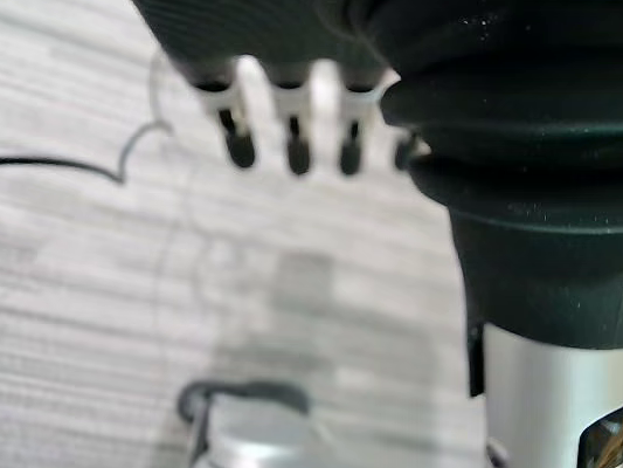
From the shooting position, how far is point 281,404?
1.724 feet

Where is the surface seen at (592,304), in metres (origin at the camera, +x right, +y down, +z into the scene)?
(0.046, 0.012, 0.058)

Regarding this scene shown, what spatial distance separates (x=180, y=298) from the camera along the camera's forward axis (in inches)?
20.95

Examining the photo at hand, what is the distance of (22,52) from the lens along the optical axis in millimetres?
569

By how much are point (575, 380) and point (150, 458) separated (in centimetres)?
56.4

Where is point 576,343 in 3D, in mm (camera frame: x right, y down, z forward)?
(46, 19, 61)

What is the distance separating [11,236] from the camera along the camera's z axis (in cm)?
50.2

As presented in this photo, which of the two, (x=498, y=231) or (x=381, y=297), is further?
(x=381, y=297)

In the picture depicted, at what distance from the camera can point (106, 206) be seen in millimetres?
541

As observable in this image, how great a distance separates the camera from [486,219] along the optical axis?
63mm

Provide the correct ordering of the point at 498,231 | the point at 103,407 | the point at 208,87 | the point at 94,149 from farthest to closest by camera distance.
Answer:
the point at 94,149
the point at 103,407
the point at 208,87
the point at 498,231

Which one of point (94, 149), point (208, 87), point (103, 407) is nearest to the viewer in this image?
point (208, 87)

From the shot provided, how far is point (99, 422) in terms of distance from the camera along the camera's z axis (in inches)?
18.59

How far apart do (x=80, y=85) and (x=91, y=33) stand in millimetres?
102

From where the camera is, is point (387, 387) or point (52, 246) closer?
point (52, 246)

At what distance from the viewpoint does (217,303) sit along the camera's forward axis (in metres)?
0.543

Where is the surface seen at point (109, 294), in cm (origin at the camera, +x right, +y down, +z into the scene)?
(-29.3, 8.8, 51.2)

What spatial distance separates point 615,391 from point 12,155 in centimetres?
69.7

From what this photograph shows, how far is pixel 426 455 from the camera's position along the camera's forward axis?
560mm

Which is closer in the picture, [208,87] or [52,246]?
[208,87]

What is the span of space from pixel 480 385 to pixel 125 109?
653mm

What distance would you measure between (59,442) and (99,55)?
0.587m

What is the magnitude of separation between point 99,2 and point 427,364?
0.835m
